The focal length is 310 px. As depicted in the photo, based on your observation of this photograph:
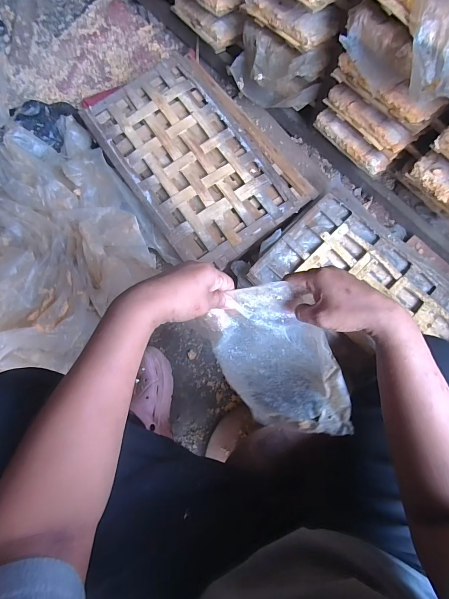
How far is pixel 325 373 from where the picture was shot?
445mm

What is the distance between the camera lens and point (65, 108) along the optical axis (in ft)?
3.072

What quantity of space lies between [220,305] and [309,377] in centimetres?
18.6

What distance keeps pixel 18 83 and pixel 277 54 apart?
850 millimetres

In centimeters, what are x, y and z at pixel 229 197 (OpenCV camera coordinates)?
(1.1, -25.4, 78.0)

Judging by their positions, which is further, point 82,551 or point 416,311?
point 416,311

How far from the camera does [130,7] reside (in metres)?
1.113

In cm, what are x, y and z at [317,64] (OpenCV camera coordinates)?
(22.4, -56.6, 75.2)

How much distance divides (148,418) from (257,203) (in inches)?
22.57

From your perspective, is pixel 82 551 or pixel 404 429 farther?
pixel 404 429

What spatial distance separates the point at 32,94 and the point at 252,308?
44.81 inches

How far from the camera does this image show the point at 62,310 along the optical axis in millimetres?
722

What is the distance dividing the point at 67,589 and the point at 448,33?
847 millimetres

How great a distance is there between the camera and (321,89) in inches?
31.78

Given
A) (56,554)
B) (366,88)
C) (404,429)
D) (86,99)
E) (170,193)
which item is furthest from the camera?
(86,99)

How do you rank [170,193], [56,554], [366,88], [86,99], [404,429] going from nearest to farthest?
1. [56,554]
2. [404,429]
3. [366,88]
4. [170,193]
5. [86,99]

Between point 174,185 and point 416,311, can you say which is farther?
point 174,185

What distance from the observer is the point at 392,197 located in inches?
35.22

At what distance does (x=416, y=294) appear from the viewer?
730mm

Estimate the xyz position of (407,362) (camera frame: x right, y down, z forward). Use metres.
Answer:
(0.183, 0.063, 0.311)

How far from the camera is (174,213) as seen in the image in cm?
80.2

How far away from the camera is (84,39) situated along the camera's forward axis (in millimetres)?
1072

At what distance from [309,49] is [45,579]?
3.150 ft
